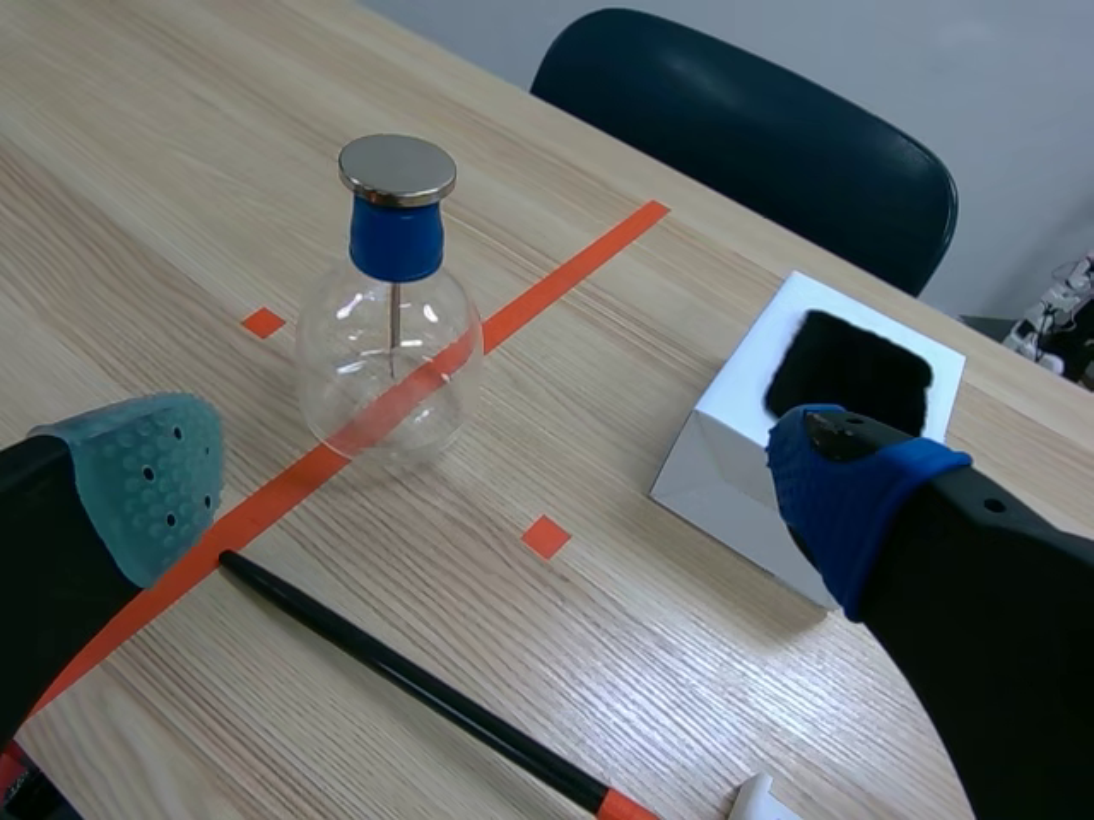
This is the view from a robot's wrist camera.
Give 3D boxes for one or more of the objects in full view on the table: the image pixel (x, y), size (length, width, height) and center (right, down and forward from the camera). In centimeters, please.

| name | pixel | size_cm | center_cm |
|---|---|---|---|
| black stick | [580, 788] | [19.2, 1.1, 2.8] | [-6.3, 11.0, 28.1] |
| clear glass bottle | [388, 344] | [7.5, 7.0, 15.4] | [-7.5, -3.7, 31.4] |
| white box | [715, 475] | [15.1, 11.2, 8.5] | [14.7, 1.0, 37.5] |

